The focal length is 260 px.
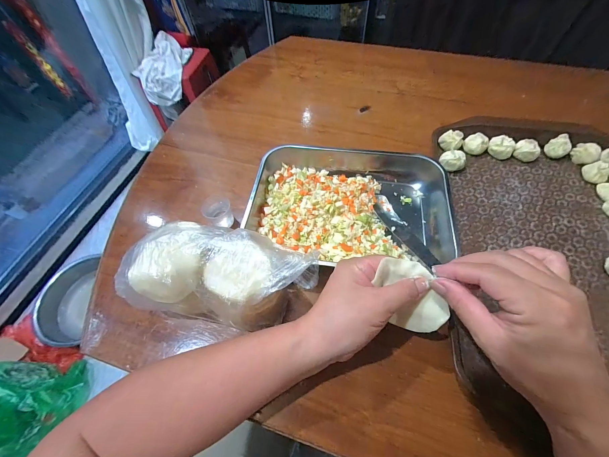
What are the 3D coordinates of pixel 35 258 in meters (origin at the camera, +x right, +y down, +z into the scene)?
(-1.231, 0.138, 1.176)

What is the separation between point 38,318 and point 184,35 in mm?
1564

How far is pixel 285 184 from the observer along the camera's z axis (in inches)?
14.74

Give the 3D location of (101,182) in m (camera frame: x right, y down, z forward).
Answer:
(-1.106, -0.253, 1.401)

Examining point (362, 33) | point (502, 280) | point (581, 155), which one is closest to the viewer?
point (502, 280)

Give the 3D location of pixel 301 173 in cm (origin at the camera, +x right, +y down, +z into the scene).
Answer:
(-0.4, -8.2, 38.7)

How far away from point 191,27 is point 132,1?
0.902 feet

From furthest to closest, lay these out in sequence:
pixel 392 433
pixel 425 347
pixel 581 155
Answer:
pixel 581 155, pixel 425 347, pixel 392 433

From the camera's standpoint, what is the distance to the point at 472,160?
0.41 m

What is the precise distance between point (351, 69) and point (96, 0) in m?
1.42

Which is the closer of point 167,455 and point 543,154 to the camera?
point 167,455

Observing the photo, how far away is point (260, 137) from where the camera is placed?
0.46 metres

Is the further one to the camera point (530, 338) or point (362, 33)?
point (362, 33)

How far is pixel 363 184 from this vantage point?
380 mm

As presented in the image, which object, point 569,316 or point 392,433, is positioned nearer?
point 569,316

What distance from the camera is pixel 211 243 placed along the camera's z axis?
23.9cm

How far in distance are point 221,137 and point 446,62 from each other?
511mm

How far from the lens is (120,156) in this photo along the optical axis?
1.54m

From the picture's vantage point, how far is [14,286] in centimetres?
111.0

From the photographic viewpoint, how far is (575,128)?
39.1 centimetres

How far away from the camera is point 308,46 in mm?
632

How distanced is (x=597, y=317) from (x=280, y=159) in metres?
0.43

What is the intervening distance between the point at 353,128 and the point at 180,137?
12.37 inches
